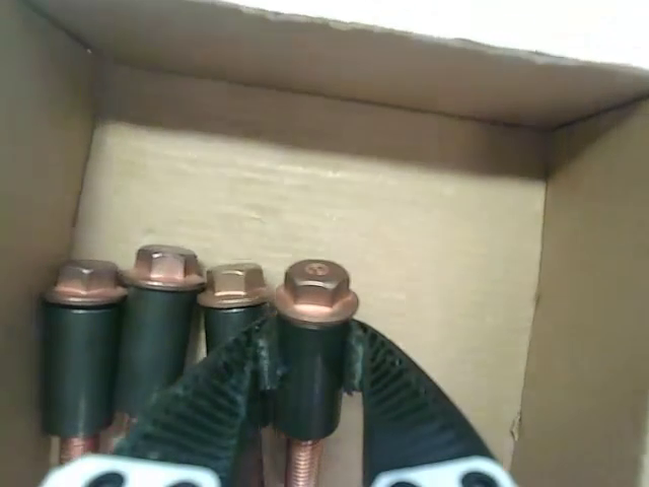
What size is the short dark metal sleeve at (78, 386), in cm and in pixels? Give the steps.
True span ≈ 3.4 cm
Endpoints: (77, 436), (81, 308)
Apparent span = √((81 - 77)² + (436 - 308)²) = 128 px
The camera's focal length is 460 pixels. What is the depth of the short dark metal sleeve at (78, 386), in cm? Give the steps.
Depth = focal length · true span / apparent span = 460 · 3.4 / 128 = 12.2 cm
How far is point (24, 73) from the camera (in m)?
0.098
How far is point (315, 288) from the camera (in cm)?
10.6
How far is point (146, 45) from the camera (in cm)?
11.8
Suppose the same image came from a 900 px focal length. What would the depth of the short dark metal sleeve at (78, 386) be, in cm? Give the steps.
Depth = focal length · true span / apparent span = 900 · 3.4 / 128 = 23.9 cm
